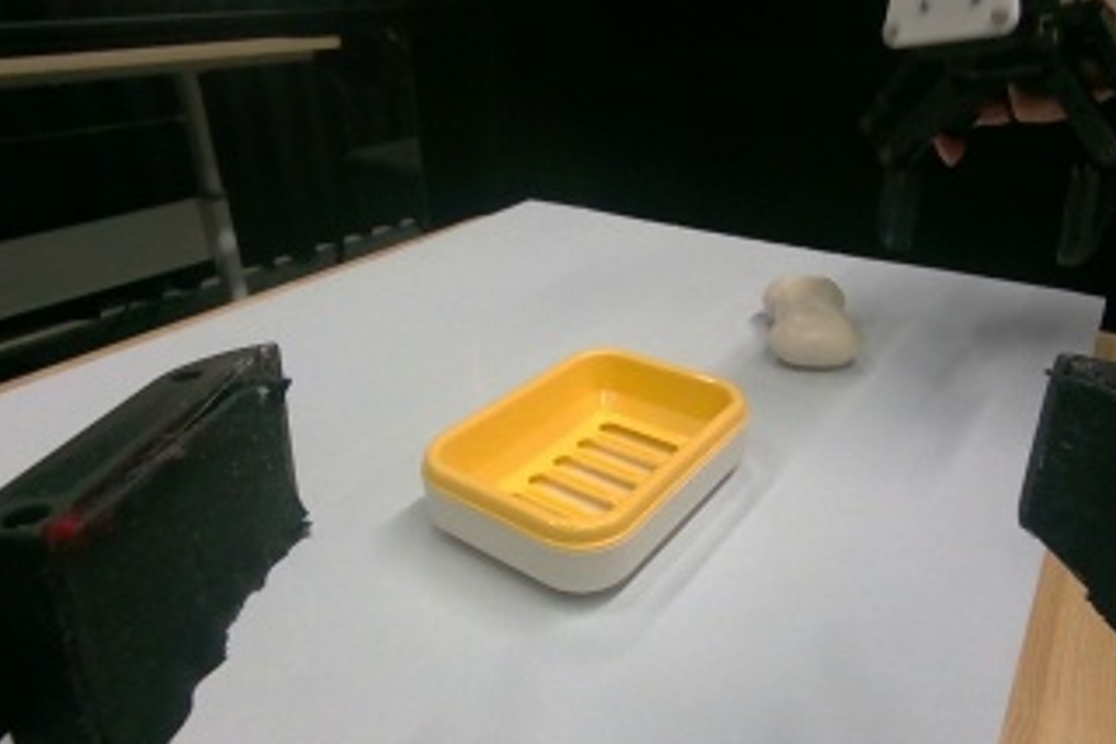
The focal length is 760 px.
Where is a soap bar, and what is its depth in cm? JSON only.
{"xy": [811, 328], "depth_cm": 42.2}
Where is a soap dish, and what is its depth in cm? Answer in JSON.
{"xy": [589, 457], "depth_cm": 34.1}
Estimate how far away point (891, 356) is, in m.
0.450
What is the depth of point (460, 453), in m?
0.311
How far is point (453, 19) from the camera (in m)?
1.353
